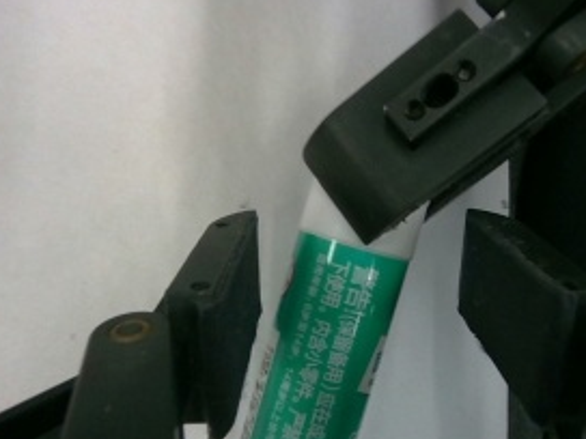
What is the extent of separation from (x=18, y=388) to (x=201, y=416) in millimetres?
93

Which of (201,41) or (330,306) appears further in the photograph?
(201,41)

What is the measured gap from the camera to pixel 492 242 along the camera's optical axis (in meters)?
0.09

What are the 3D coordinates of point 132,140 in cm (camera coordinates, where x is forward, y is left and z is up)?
(15.0, 5.0, 2.5)

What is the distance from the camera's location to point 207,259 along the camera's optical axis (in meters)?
0.08

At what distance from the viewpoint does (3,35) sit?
0.15 metres

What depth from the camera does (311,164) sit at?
3.60 inches

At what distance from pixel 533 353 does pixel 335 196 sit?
0.141 ft

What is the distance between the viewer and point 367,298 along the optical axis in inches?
3.54

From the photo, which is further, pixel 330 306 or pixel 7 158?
pixel 7 158

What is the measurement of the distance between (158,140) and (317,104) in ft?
0.18

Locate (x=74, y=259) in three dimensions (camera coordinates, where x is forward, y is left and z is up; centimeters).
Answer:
(14.4, 6.5, -1.2)

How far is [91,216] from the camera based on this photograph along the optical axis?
5.76 inches

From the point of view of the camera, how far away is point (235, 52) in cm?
15.8

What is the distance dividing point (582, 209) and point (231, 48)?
0.16 m

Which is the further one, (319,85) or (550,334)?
(319,85)

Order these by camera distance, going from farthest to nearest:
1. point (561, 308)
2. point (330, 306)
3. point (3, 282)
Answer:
1. point (3, 282)
2. point (330, 306)
3. point (561, 308)

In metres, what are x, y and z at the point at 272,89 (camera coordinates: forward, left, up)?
(0.158, 0.007, 0.044)

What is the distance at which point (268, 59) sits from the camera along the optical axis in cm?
15.9

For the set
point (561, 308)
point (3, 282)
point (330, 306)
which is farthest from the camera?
point (3, 282)

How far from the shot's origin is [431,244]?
16.1 centimetres

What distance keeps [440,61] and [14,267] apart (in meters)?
0.13

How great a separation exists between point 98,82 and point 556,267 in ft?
0.46
